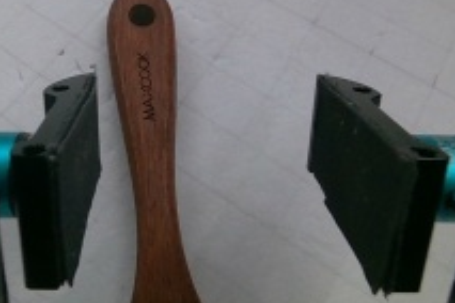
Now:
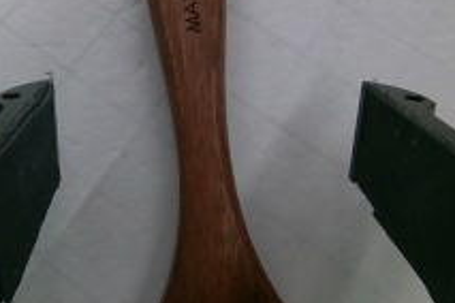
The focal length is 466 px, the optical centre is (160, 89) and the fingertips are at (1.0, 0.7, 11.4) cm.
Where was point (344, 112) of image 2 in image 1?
[273, 183]
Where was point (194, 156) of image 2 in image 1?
[148, 216]
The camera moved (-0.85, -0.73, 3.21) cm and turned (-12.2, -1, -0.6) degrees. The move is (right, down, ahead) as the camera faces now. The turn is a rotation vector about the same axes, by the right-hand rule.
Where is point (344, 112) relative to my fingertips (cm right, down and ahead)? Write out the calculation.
Match in image 1: (273, 183)
Lens distortion: small
Without the rotation = (273, 183) rotated by (12.2, 1, 0.6) degrees = (279, 84)
Disparity in x = 279 - 344 = -65 px
Pixels from centre = 279 - 160 = 119 px
Depth = (focal length * move right - pixels from centre * move ahead) / disparity = (466 * (-0.85) - 119 * 3.21) / (-65) = (-396.1 - 381.99) / (-65) = -778.09 / (-65) = 12.0 cm
Right of the camera = (x - centre x) * depth / focal length = (344 - 160) * 12.0 / 466 = 4.7 cm
Down from the camera = (y - centre y) * depth / focal length = (112 - 89) * 12.0 / 466 = 0.6 cm
Offset = (right, down, depth) - fingertips = (4.7, 0.6, 12.0) - (1.0, 0.7, 11.4) = (3.7, -0.1, 0.6) cm
Would closing now pinch that exact spot? maybe
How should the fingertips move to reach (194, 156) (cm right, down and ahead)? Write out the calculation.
Match in image 1: (148, 216)
Lens distortion: small
Without the rotation = (148, 216) rotated by (12.2, 1, 0.6) degrees = (156, 114)
Disparity in y = 114 - 156 = -42 px
Pixels from centre = 114 - 89 = 25 px
Depth = (focal length * move down - pixels from centre * move ahead) / disparity = (466 * (-0.73) - 25 * 3.21) / (-42) = (-340.18 - 80.25) / (-42) = -420.43 / (-42) = 10.0 cm
Right of the camera = (x - centre x) * depth / focal length = (194 - 160) * 10.0 / 466 = 0.7 cm
Down from the camera = (y - centre y) * depth / focal length = (156 - 89) * 10.0 / 466 = 1.4 cm
Offset = (right, down, depth) - fingertips = (0.7, 1.4, 10.0) - (1.0, 0.7, 11.4) = (-0.3, 0.7, -1.4) cm
Would closing now pinch that exact spot? yes
